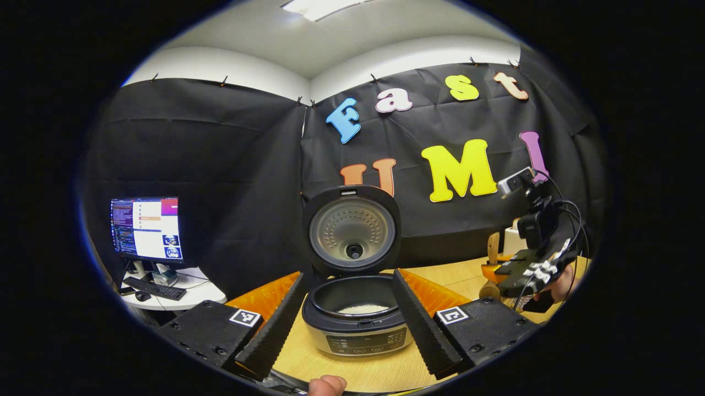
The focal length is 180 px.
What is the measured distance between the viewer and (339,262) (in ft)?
1.265

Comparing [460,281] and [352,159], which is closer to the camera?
[460,281]

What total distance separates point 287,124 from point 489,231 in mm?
1363

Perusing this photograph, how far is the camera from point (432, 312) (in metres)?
0.072

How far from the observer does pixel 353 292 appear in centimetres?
37.2

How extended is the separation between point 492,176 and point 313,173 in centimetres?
96.2

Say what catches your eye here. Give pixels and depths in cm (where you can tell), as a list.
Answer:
- monitor (146, 228)
- rice cooker (358, 330): 17.3 cm
- spoon (492, 251)

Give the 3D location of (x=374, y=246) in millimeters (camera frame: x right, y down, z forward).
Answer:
(54, 123, 391)

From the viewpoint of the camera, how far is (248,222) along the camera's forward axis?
2.604 feet

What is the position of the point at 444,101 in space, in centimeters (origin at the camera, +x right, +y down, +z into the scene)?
(48.7, -58.0, 67.6)

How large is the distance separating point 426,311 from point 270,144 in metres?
1.106

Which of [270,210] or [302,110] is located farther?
[302,110]

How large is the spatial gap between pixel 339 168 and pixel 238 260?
81.0 cm

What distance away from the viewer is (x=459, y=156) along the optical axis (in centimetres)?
65.6

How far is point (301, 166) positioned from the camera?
106.6cm

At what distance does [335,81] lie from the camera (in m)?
1.501

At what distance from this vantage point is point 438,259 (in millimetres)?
703
